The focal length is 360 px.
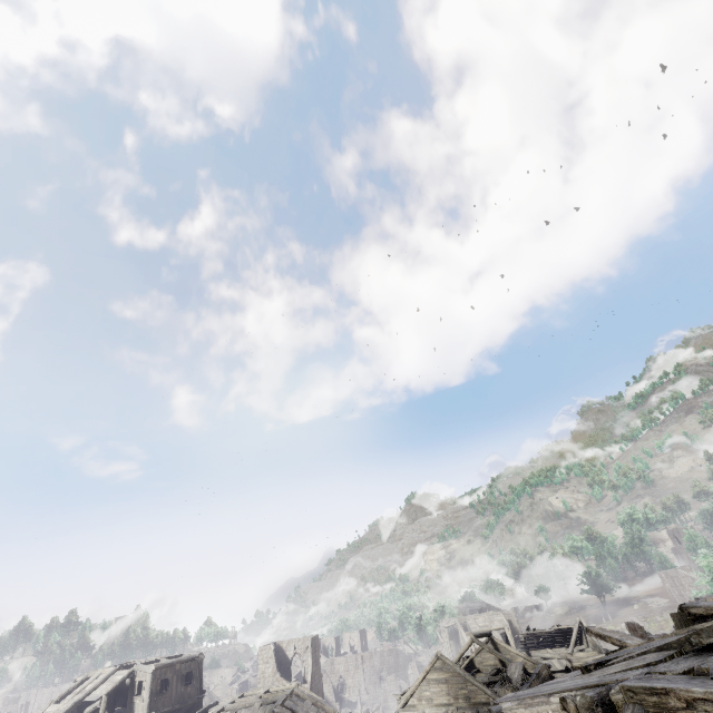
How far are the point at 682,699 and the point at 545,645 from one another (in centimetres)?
6005

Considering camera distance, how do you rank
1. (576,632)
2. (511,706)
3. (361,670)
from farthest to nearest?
(361,670), (576,632), (511,706)

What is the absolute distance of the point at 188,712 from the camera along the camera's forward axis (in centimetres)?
3105

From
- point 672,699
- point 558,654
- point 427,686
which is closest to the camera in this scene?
point 672,699

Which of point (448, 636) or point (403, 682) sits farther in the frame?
point (403, 682)

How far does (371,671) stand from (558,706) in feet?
286

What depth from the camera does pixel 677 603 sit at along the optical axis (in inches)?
2623

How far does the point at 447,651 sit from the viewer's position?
189ft

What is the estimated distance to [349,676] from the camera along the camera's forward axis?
69625mm

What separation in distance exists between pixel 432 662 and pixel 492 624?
3568 cm

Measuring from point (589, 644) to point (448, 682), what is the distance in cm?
2898

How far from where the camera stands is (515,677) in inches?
1185

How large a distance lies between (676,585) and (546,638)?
40.4 metres

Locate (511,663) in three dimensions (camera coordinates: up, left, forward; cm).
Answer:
(-2755, -1395, 3200)

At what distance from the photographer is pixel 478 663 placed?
3747 cm

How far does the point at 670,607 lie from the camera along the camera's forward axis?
7219cm

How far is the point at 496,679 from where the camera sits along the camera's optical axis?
3278 centimetres

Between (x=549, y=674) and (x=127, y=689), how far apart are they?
130 feet

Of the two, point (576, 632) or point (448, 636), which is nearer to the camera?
point (576, 632)

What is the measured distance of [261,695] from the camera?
28219 mm

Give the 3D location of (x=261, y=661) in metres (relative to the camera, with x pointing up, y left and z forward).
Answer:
(-35.31, 11.04, 41.31)

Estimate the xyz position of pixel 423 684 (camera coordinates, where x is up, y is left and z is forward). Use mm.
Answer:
(-25625, -5264, 27844)

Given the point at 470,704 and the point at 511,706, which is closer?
the point at 511,706
